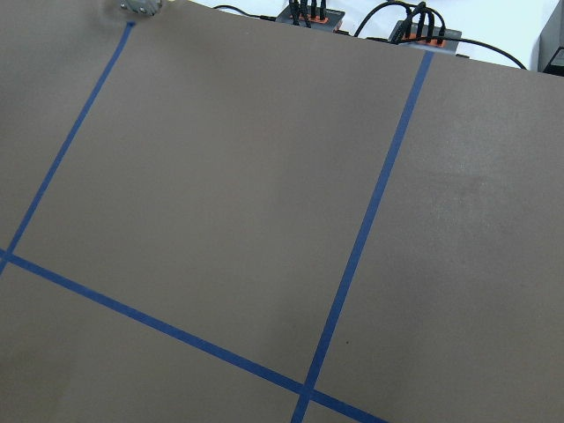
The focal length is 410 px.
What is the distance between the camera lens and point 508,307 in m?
0.381

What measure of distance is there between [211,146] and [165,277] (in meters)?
0.163

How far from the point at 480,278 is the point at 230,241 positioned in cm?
25.8

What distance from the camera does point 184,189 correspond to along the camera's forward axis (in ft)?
1.578

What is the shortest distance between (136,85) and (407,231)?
0.394 m

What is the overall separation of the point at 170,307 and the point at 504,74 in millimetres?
449

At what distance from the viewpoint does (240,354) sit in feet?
1.350

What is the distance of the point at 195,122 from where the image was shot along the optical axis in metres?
0.507

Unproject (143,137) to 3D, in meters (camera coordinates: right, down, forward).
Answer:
(-0.176, -0.091, 0.514)

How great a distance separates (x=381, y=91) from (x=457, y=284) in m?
0.231

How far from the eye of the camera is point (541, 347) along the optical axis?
0.366 m

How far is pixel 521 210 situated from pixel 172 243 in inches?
14.57

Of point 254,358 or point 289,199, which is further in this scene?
point 289,199

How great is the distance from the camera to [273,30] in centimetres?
52.8

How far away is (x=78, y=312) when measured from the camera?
0.457 m

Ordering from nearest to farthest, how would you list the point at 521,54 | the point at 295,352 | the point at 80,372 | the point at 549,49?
the point at 295,352, the point at 80,372, the point at 549,49, the point at 521,54

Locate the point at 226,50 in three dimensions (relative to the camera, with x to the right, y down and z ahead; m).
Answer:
(-0.072, -0.209, 0.532)

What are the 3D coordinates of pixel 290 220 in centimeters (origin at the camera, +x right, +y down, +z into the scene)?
(0.9, 1.2, 44.6)

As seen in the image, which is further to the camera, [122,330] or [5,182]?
[5,182]

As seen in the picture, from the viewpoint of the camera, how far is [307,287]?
1.379 ft

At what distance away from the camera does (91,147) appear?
0.524 meters

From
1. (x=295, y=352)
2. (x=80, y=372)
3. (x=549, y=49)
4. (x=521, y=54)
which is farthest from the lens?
(x=521, y=54)
